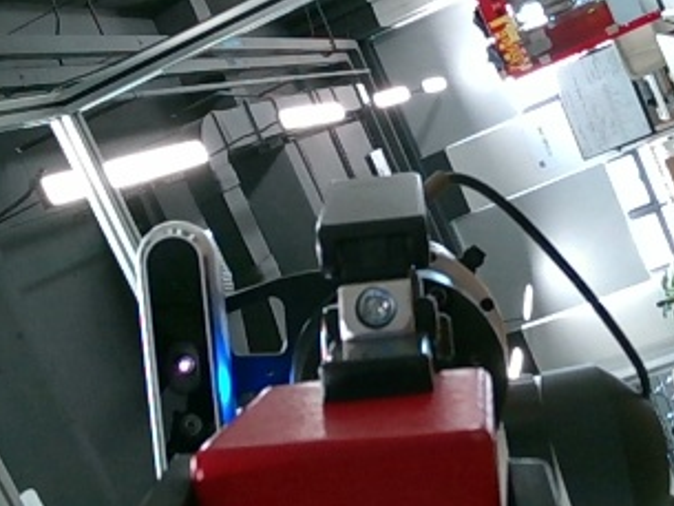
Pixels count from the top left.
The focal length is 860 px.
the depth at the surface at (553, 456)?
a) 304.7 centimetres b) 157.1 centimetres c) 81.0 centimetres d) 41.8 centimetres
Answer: d
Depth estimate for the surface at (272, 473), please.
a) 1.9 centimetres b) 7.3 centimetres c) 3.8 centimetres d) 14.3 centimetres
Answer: d
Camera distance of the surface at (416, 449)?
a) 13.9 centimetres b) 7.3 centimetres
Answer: a
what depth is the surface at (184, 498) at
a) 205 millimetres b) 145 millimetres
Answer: b
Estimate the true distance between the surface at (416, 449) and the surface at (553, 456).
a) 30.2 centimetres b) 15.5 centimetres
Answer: a
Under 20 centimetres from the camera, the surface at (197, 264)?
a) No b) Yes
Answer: a
